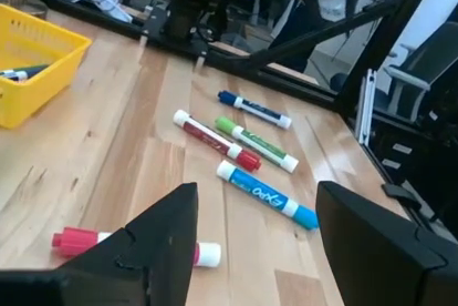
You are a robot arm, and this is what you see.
Before grasping the pink marker seen at (72, 241), what lateral and vertical alignment move is needed? Use a full sentence.
=> The planar move that aligns the end effector with the pink marker seen at (72, 241) is 11.7 cm left and 9.4 cm down.
how far do the fingers have to go forward to get to the pink marker seen at (72, 241)
Use a full sentence.
=> To be level with the pink marker seen at (72, 241), the gripper must still advance 10.8 cm.
